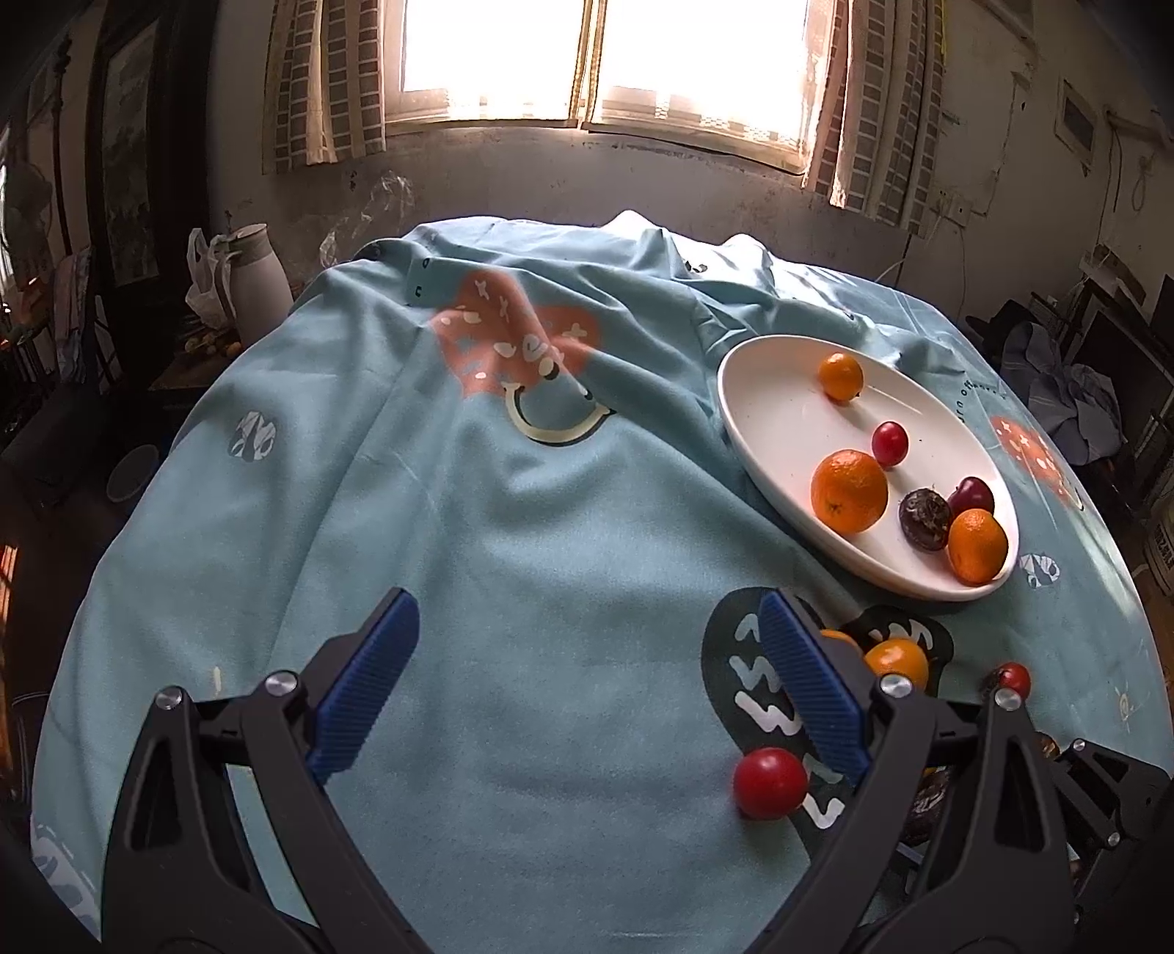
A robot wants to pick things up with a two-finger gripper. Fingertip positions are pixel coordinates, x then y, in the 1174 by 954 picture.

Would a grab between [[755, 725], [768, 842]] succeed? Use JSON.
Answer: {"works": true}

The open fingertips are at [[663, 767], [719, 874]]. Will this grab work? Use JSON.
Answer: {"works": false, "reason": "misses"}

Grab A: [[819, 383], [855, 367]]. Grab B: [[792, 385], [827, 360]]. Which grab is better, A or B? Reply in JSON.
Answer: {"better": "A", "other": "slips"}

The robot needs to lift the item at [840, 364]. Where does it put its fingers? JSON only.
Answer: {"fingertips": [[805, 370], [873, 382]]}

